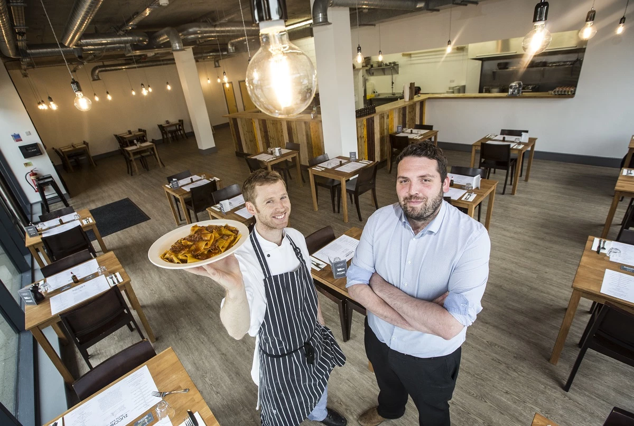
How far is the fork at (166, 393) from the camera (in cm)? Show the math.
Edges: (151, 393), (189, 390)
True size ≈ 21.3 cm
Size in the image = √((189 - 151)² + (393 - 390)²) = 38 px
Focal length ≈ 300 px
Distance from the camera = focal length · true size / size in the image = 300 · 21.3 / 38 = 168.2 cm
